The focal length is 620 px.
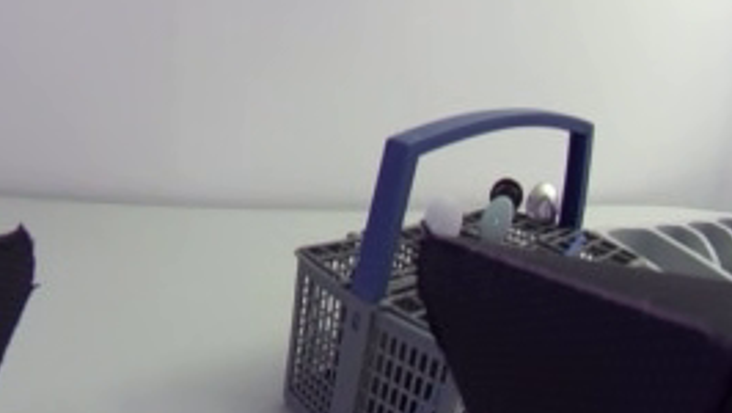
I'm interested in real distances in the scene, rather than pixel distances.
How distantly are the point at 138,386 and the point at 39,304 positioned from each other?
5.80 inches

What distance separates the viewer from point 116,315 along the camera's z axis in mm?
502

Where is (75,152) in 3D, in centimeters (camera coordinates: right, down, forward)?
(-36.7, -6.1, 73.1)

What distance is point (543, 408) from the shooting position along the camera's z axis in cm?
8.5

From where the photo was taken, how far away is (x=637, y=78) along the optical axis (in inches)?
38.26

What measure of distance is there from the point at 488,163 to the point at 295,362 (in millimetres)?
584

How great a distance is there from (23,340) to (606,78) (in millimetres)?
890

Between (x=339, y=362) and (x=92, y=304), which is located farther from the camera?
(x=92, y=304)

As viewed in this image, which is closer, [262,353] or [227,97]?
[262,353]

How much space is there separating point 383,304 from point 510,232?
16.8 cm

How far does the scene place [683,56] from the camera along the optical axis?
3.272 feet

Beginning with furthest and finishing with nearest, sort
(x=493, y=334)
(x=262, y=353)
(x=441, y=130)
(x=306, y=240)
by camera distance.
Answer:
(x=306, y=240)
(x=262, y=353)
(x=441, y=130)
(x=493, y=334)

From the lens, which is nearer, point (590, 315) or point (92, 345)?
point (590, 315)

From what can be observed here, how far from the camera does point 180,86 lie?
0.745 meters

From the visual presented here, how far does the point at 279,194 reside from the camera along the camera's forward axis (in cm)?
83.5

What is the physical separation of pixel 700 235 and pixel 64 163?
31.77 inches

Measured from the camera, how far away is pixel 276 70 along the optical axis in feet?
2.548

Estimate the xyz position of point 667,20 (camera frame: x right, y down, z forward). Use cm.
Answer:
(53.6, -28.6, 96.0)

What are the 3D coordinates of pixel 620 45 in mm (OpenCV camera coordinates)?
(426, -239, 940)

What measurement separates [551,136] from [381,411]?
0.698m

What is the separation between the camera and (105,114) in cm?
72.6

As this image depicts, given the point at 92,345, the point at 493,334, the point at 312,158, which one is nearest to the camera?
the point at 493,334

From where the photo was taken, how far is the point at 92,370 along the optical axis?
41.9cm
